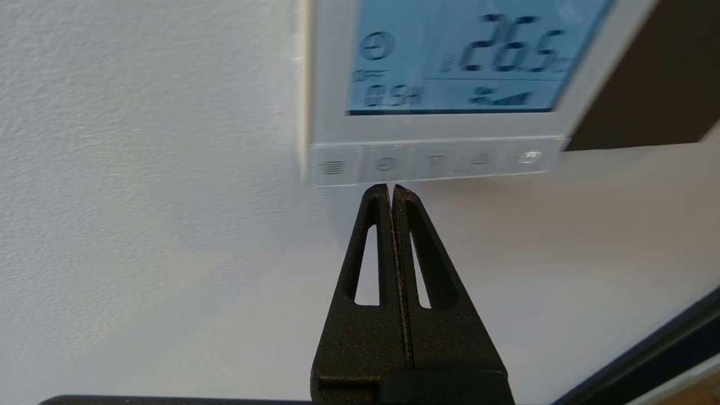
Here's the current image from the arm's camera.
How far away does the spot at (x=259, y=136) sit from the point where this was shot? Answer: The depth is 11.2 cm.
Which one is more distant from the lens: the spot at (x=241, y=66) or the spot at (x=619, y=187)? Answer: The spot at (x=619, y=187), it's more distant.
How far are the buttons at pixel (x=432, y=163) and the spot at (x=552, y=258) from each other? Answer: About 14.6 cm.
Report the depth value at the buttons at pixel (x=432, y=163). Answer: The buttons at pixel (x=432, y=163) sits about 11.3 cm away.
